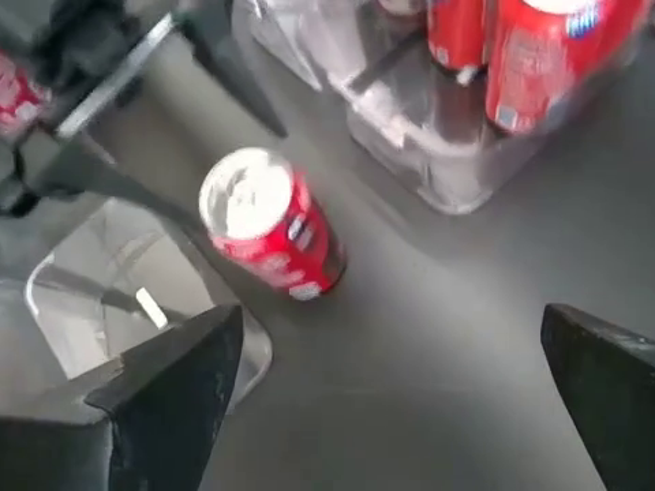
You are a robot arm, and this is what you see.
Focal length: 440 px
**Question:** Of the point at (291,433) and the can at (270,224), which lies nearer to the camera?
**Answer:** The can at (270,224)

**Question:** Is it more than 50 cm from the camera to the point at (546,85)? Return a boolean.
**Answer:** False

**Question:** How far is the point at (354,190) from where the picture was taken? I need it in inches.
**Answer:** 14.6 in

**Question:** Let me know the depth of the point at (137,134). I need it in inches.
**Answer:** 18.0 in

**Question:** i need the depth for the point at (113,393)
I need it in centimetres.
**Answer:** 6.4 cm

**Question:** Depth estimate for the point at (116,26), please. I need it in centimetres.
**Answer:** 21.5 cm

